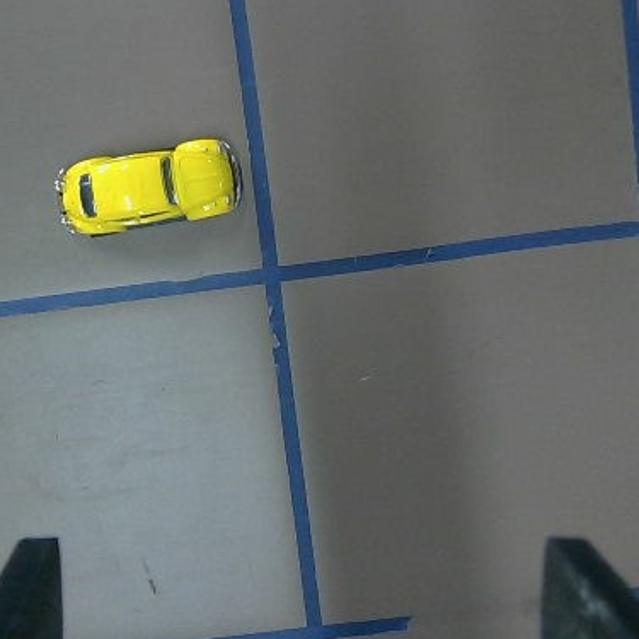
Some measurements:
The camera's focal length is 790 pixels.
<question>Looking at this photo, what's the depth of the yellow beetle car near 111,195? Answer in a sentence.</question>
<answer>From where the picture was taken, the yellow beetle car near 111,195 is about 0.465 m away.</answer>
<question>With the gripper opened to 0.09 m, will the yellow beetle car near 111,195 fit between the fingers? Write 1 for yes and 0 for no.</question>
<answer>1</answer>
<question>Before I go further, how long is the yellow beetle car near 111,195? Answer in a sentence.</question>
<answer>End to end, the yellow beetle car near 111,195 spans about 0.112 m.</answer>
